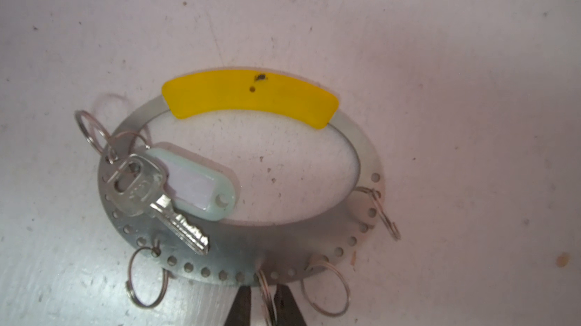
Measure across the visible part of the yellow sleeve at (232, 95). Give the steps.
Actual size ~ 8.3 cm
Endpoints: (161, 90), (339, 103)
Apparent size = sqrt((339 - 161)**2 + (103 - 90)**2) = 178 px
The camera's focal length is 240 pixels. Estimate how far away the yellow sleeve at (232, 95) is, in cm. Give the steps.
Depth = focal length * actual size / apparent size = 240 * 8.3 / 178 = 11.2 cm
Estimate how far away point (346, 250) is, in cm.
11.3
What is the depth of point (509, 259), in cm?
11.9
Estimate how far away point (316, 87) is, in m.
0.112
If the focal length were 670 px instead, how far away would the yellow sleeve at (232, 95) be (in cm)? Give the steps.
Depth = focal length * actual size / apparent size = 670 * 8.3 / 178 = 31.2 cm
